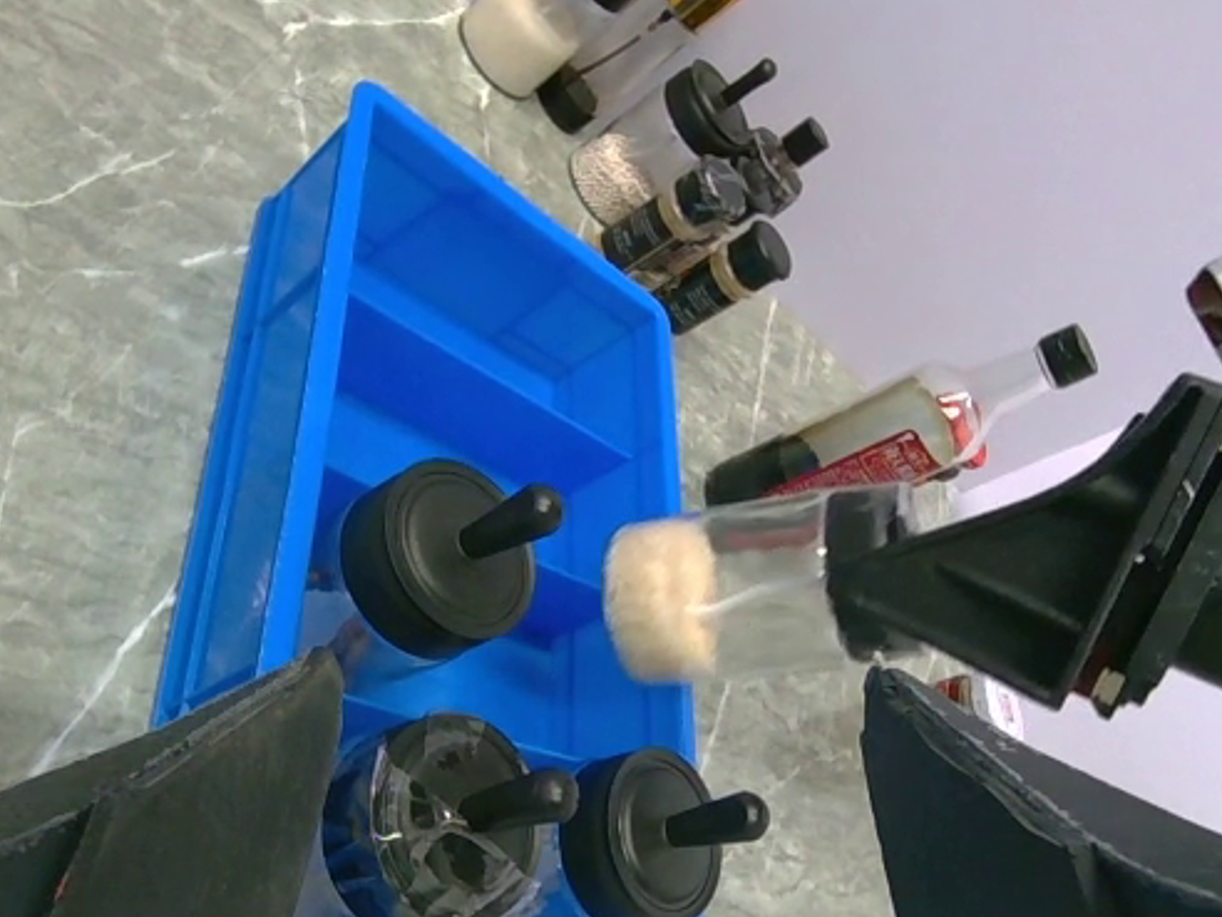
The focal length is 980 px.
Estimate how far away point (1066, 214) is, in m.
0.794
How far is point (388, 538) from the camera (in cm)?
29.5
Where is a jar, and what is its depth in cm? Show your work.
Pixel: (686, 120)
Edge pixels: (575, 185), (768, 81)
Apparent size = √((768 − 575)² + (185 − 81)²) = 219 px
Physical size ≈ 14.3 cm
Distance = focal length × physical size ÷ apparent size = 980 × 14.3 ÷ 219 = 64.0 cm
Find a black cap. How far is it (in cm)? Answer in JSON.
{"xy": [1069, 356], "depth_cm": 53.8}
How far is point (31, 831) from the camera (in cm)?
8.1
